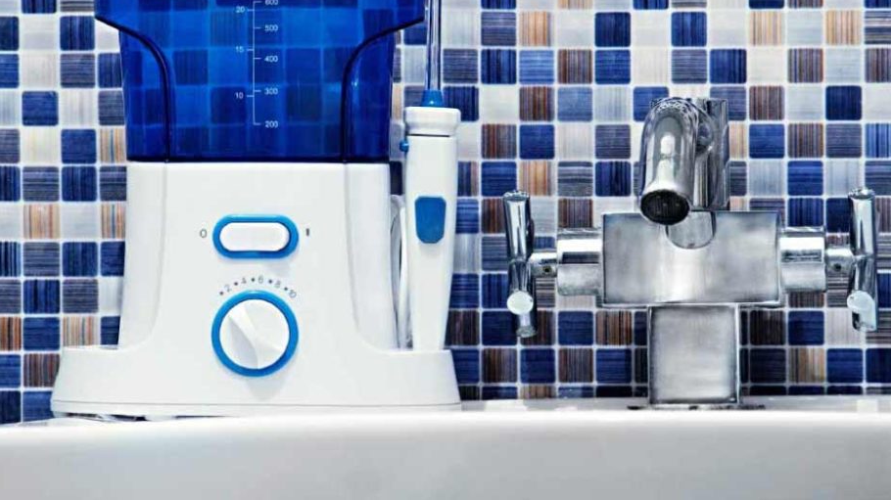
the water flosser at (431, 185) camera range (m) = 1.047
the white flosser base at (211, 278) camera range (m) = 1.020
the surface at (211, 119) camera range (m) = 1.038
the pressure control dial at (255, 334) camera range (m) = 1.008
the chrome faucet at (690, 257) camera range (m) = 1.043
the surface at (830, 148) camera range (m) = 1.126
